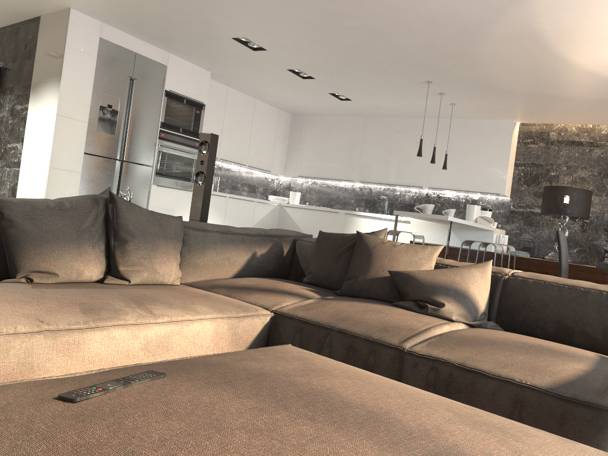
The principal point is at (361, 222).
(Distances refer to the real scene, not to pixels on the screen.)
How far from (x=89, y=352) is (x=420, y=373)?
1048mm

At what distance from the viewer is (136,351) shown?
171 cm

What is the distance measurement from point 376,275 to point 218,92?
17.8ft

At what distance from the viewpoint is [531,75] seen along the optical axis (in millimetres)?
5194

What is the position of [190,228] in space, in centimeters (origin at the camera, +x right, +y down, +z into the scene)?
(-89, 3, 274)

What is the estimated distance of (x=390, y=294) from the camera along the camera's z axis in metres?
2.52

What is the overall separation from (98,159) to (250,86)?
244cm

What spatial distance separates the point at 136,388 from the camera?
0.99 meters

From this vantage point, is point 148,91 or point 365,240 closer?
point 365,240

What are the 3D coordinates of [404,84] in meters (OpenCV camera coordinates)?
(0.51, -1.61, 6.09)

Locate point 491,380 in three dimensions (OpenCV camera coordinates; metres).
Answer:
(0.41, 0.49, 1.63)

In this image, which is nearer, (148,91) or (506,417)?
(506,417)

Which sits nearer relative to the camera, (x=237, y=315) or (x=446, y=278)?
(x=237, y=315)

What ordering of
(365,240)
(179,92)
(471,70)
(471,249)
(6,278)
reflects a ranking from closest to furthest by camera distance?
(6,278) < (365,240) < (471,70) < (179,92) < (471,249)

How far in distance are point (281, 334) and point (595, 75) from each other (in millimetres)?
4203

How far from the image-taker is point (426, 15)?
13.5ft

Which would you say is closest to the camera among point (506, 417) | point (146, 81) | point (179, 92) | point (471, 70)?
point (506, 417)

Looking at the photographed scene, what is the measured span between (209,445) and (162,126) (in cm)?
593

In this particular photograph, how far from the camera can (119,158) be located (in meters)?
5.63

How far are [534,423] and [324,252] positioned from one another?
164 centimetres

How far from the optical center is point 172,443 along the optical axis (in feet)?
2.56

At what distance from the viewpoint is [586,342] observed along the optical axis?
2194mm

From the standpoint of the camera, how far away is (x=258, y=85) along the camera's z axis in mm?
7039
